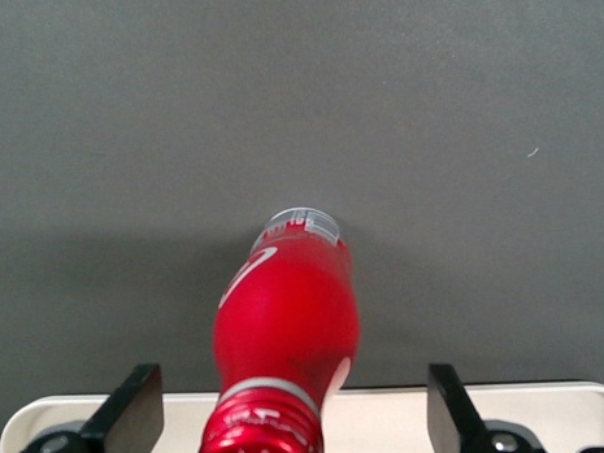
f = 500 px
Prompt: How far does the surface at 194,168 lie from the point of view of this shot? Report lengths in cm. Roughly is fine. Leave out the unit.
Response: 27

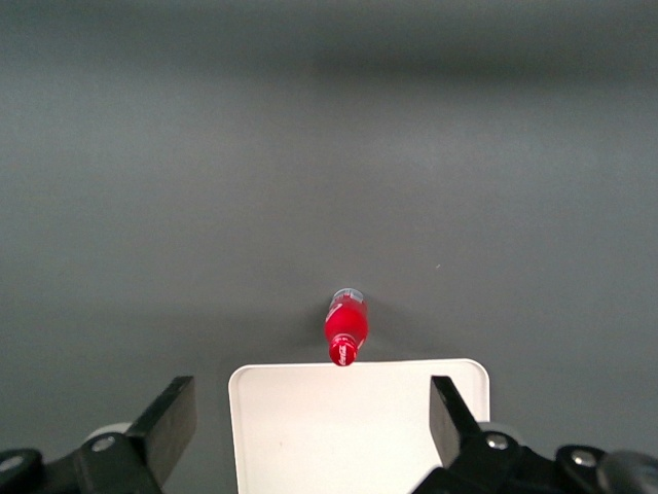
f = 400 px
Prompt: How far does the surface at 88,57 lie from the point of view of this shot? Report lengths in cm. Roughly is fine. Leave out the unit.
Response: 56

